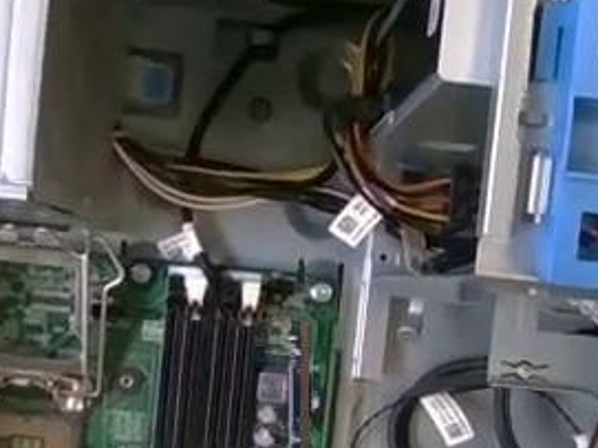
### Give me the range from the camera to point (596,144).
[a] 21 cm [b] 9 cm [c] 4 cm
a

### What is the distance between the camera and point (387,358)?
[a] 36 cm [b] 56 cm
a

### I'd like the distance from the camera to point (54,310).
[a] 12 cm [b] 34 cm [c] 21 cm [d] 56 cm
b

### Point (535,221) closer than point (265,433)?
[a] No [b] Yes
b

### How far does point (321,329) lie from the point of view of this shot?
[a] 17 cm [b] 74 cm [c] 35 cm [d] 8 cm
c

### From the camera's point of view, is point (129,100) more than 17 cm away?
[a] Yes [b] No
a

### What's the distance between point (129,100) and point (535,221)?
[a] 80 cm [b] 20 cm [c] 50 cm [d] 32 cm
b

### need distance point (387,358) to point (596,144)
[a] 6 cm [b] 11 cm [c] 18 cm
c

